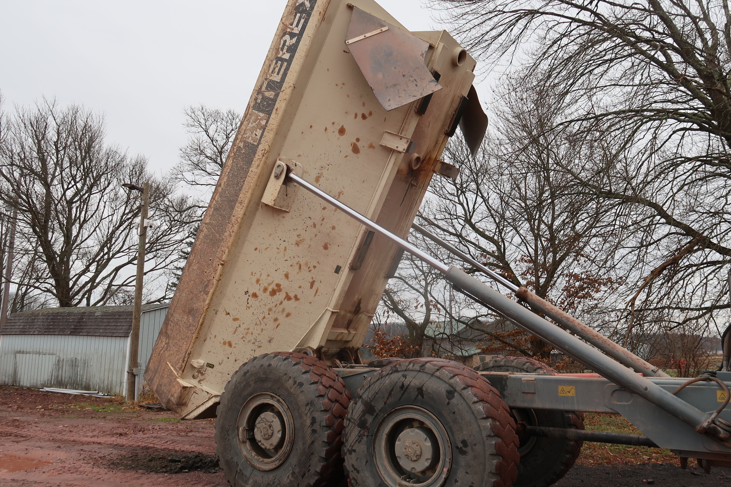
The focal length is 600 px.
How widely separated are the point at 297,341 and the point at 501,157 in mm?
7744

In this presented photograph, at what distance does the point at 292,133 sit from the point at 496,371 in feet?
8.79

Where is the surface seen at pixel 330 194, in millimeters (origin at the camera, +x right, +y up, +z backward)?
(-282, 397, -4862)

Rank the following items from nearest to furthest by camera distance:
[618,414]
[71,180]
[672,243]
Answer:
[618,414], [672,243], [71,180]

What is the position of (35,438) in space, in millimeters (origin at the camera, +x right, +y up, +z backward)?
(-4439, -2637, -8088)

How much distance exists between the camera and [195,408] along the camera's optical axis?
191 inches

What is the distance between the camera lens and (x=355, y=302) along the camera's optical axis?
17.2 feet

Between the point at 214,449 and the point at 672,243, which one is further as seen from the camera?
the point at 672,243

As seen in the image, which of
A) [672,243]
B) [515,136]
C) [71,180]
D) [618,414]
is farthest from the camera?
[71,180]

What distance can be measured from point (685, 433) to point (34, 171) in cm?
3064

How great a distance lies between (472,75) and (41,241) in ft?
90.7

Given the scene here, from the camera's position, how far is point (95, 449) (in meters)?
7.02

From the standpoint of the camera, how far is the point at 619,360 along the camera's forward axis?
432cm

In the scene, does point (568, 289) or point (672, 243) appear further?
point (568, 289)

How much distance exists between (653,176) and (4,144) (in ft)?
94.7

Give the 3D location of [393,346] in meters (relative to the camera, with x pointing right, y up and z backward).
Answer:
(0.69, -2.49, -14.25)

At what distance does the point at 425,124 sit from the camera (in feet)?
16.9

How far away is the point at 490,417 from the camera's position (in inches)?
133

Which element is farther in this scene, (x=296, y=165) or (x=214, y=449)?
(x=214, y=449)

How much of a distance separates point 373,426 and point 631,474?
3529mm

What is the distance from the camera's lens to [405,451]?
12.1 feet

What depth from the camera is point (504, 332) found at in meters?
13.2

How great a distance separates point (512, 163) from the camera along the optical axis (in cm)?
1062
